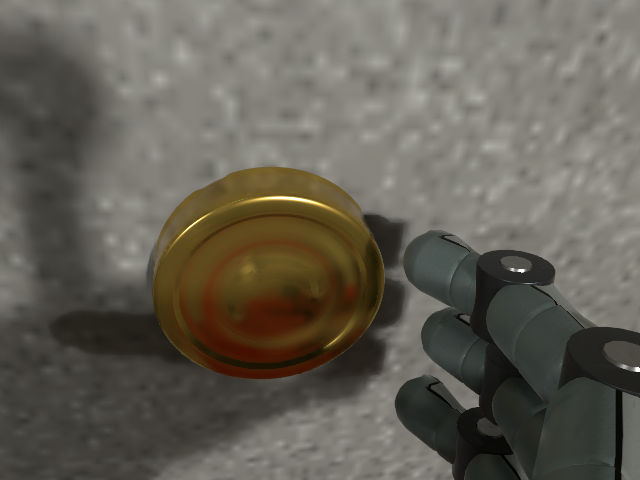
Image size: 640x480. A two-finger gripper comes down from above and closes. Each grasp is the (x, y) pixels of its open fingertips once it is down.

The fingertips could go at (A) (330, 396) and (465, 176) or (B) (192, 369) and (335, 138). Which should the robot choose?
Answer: B

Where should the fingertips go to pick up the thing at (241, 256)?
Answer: [[114, 297], [414, 249]]

